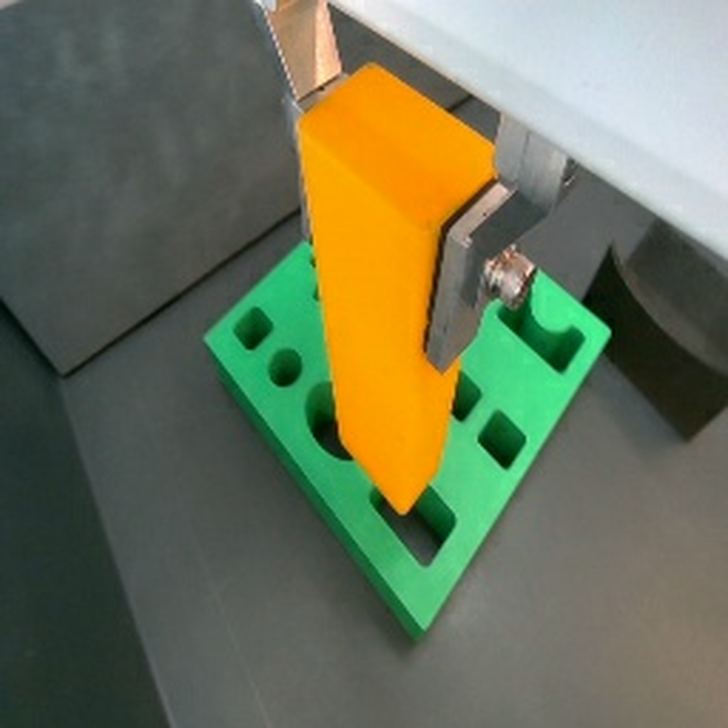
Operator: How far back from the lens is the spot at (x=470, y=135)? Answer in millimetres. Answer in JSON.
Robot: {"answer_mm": 117}
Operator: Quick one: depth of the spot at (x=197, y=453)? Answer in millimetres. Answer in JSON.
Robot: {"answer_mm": 366}
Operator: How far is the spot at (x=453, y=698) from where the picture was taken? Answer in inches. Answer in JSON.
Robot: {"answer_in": 11.5}
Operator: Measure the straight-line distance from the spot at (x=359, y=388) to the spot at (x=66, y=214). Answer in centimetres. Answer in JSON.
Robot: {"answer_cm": 33.5}
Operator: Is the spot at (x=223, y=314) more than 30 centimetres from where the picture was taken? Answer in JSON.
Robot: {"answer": true}
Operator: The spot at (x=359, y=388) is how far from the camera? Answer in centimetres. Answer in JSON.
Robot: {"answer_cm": 18.3}
